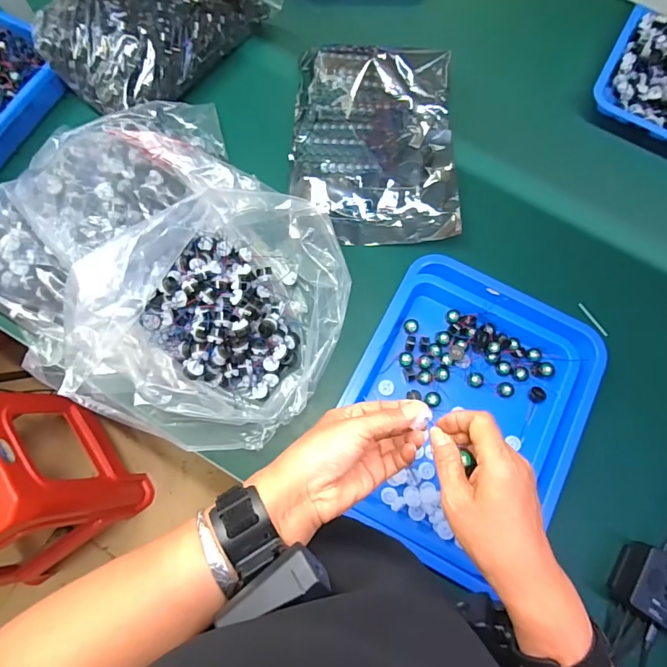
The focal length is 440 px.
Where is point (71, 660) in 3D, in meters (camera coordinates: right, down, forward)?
(-0.145, 0.180, 0.242)

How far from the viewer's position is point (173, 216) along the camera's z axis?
1.596 ft

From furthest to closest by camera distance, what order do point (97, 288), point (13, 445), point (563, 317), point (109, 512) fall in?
point (109, 512) → point (13, 445) → point (563, 317) → point (97, 288)

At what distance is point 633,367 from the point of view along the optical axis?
2.222ft

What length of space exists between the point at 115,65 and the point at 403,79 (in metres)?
0.444

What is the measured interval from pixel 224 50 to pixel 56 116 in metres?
0.307

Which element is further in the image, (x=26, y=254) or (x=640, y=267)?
(x=640, y=267)

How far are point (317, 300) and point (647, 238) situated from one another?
61.7 cm

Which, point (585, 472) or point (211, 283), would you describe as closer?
point (211, 283)

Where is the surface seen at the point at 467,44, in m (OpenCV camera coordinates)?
(0.252, -0.545, 0.828)

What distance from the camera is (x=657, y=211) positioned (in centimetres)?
76.0

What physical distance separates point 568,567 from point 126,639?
0.582 metres

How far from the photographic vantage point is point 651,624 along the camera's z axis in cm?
53.0

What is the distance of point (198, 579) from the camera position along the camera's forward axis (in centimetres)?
27.7

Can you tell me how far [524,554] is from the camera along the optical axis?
29.6cm

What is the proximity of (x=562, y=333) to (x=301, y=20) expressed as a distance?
0.708 meters

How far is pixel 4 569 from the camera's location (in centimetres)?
113.4

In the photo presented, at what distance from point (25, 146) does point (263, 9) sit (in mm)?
462

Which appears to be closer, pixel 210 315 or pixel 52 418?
pixel 210 315

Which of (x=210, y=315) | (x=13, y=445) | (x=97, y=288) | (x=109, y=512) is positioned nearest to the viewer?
(x=97, y=288)

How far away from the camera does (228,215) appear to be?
59.1cm

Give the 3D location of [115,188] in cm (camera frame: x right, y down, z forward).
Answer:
(-29.6, -19.6, 59.5)

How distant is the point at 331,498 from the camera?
320mm
